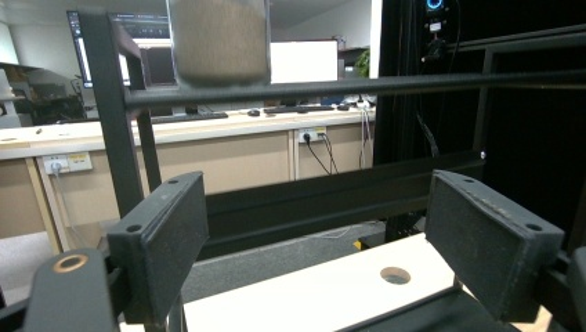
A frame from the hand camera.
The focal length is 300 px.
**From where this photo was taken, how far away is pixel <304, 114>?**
5.2 ft.

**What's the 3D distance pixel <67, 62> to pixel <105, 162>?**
11.5 ft.

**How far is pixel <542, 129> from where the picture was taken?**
2.9 ft.

